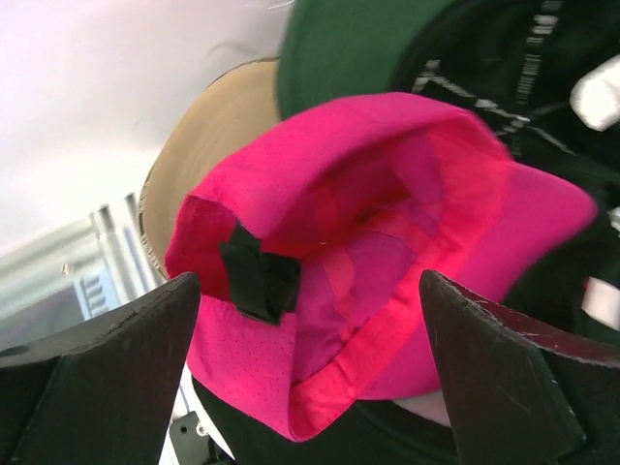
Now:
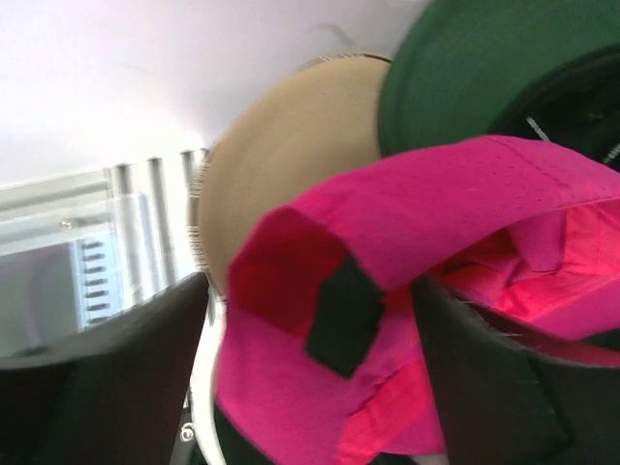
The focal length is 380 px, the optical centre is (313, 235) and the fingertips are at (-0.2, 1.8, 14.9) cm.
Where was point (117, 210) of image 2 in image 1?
[106, 247]
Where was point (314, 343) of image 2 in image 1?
[237, 299]
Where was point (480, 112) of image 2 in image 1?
[372, 82]
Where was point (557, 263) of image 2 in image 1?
[439, 193]
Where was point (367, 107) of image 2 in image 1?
[270, 102]
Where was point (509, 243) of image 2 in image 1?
[402, 183]
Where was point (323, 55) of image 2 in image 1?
[226, 70]
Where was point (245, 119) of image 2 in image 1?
[173, 139]
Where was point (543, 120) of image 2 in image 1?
[450, 75]
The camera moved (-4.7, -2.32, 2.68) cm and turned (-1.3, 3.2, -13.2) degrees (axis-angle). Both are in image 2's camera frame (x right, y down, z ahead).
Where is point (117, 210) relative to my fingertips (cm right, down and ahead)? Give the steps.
Match in image 1: (106, 247)
Lens distortion: small
With the camera's turn undone = (106, 247) rotated by (1.3, -3.2, 13.2) degrees = (81, 187)
Disparity in x = 81 − 117 = -36 px
Pixels from centre = 81 − 313 = -232 px
Depth = (focal length × move right − pixels from centre × move ahead) / disparity = (380 × (-4.7) − (-232) × 2.68) / (-36) = (-1786 − (-621.76)) / (-36) = -1164.24 / (-36) = 32.3 cm
Right of the camera = (x − centre x) × depth / focal length = (117 − 313) × 32.3 / 380 = -16.7 cm
Down from the camera = (y − centre y) × depth / focal length = (210 − 235) × 32.3 / 380 = -2.1 cm
From the fingertips = (right, down, depth) − fingertips = (-16.7, -2.1, 32.3) − (-0.2, 1.8, 14.9) = (-16.5, -3.9, 17.4) cm
Between the fingers? no
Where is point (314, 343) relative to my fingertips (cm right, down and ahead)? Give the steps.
Match in image 1: (237, 299)
Lens distortion: small
With the camera's turn undone = (237, 299) rotated by (1.3, -3.2, 13.2) degrees = (203, 269)
Disparity in x = 203 − 314 = -111 px
Pixels from centre = 203 − 313 = -110 px
Depth = (focal length × move right − pixels from centre × move ahead) / disparity = (380 × (-4.7) − (-110) × 2.68) / (-111) = (-1786 − (-294.8)) / (-111) = -1491.2 / (-111) = 13.4 cm
Right of the camera = (x − centre x) × depth / focal length = (314 − 313) × 13.4 / 380 = 0.0 cm
Down from the camera = (y − centre y) × depth / focal length = (343 − 235) × 13.4 / 380 = 3.8 cm
From the fingertips = (right, down, depth) − fingertips = (0.0, 3.8, 13.4) − (-0.2, 1.8, 14.9) = (0.2, 2.0, -1.5) cm
Between the fingers? maybe
